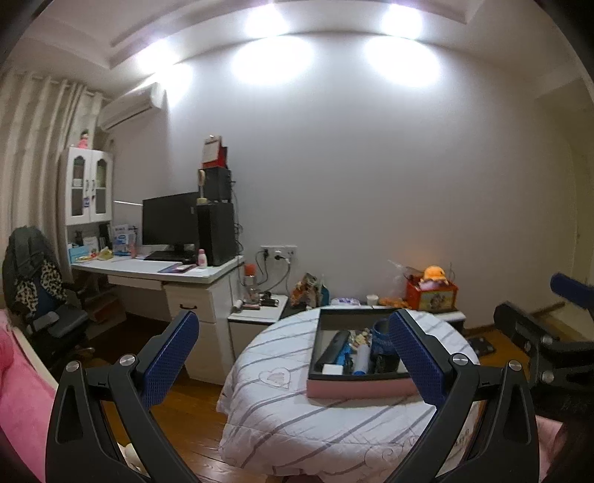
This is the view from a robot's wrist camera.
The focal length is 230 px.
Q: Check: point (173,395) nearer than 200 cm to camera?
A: Yep.
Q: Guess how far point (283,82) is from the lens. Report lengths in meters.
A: 1.401 m.
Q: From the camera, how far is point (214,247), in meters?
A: 1.283 m.
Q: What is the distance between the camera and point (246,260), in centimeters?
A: 161.7 cm.
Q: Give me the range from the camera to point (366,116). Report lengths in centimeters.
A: 135.4 cm.
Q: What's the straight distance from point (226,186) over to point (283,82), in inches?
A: 35.7 in.
